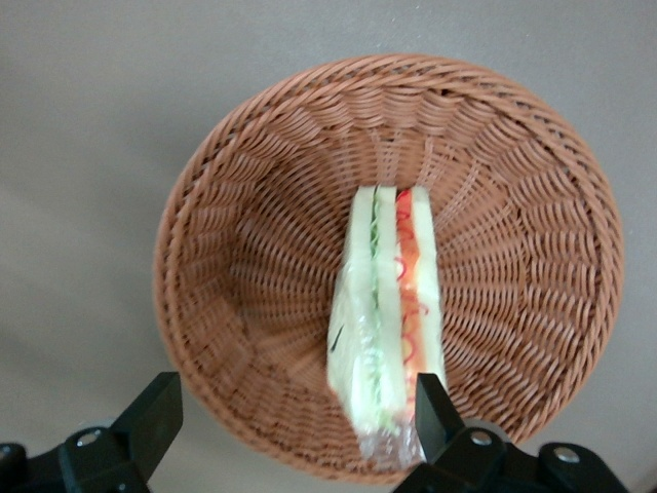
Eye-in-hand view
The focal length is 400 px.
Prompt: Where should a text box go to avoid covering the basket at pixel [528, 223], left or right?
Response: left

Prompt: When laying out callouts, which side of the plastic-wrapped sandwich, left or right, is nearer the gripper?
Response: left

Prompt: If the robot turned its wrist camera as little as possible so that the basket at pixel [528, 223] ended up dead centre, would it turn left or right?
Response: right

